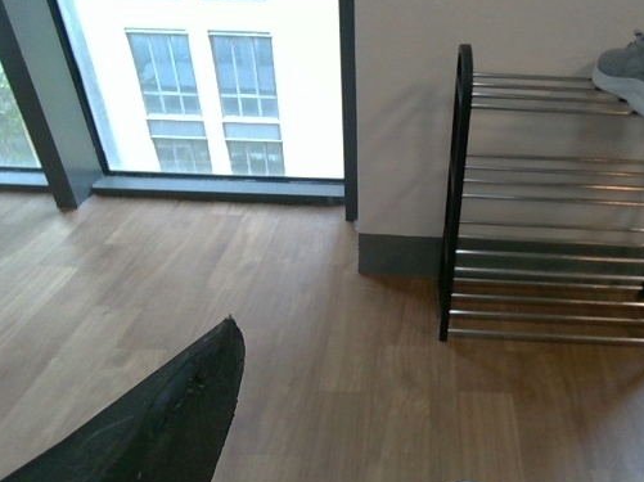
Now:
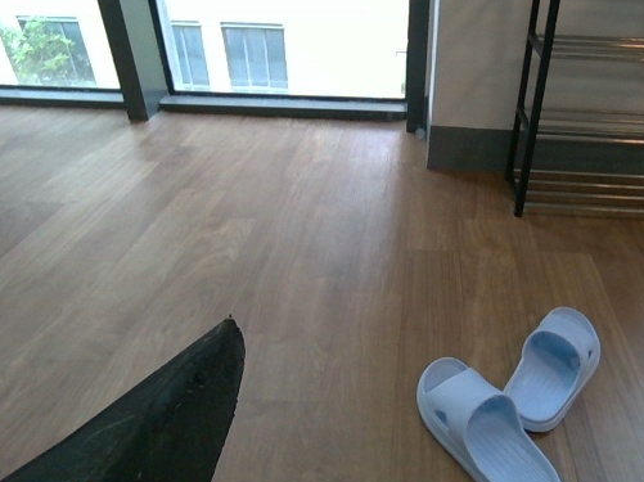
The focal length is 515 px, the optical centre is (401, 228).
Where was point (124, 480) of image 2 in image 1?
on the gripper
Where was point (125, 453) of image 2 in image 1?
on the gripper
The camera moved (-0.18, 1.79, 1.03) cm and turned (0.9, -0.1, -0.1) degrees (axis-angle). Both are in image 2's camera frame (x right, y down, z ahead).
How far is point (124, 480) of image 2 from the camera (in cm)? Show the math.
In image 1: it moves with the camera, so can't triangulate
Depth by eye ≈ 6.4 cm
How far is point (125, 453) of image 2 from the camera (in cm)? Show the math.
In image 1: it moves with the camera, so can't triangulate
Depth by eye ≈ 6.5 cm
